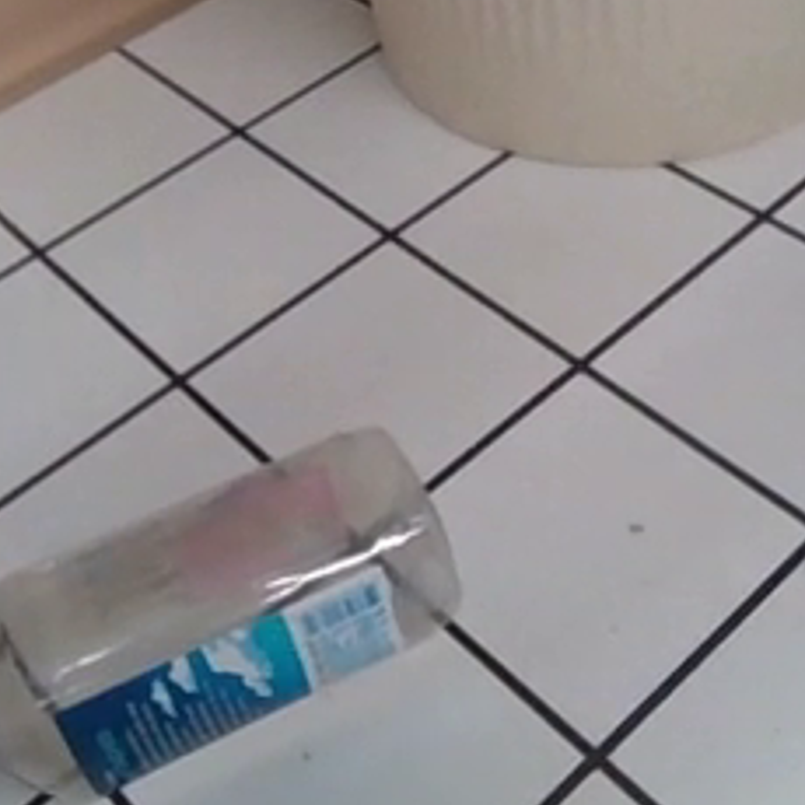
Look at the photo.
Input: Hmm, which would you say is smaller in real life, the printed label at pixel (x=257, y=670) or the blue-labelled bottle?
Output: The printed label
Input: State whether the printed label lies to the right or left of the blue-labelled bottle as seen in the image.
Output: Right
